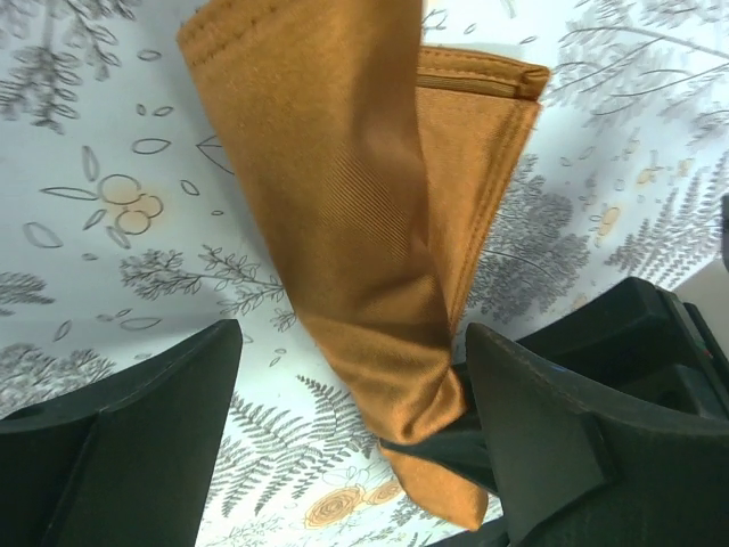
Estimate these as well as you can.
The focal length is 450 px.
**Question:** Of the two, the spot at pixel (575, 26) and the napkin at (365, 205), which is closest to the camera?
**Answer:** Should be the napkin at (365, 205).

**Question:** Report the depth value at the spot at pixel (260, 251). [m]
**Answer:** 0.146 m.

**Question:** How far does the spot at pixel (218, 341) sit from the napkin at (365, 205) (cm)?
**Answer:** My estimate is 5.7 cm.

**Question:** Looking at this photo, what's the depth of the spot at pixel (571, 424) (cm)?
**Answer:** Around 7.7 cm.

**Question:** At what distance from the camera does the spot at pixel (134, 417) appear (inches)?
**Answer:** 3.2 in or so.

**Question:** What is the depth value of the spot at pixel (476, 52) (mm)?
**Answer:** About 138 mm from the camera.

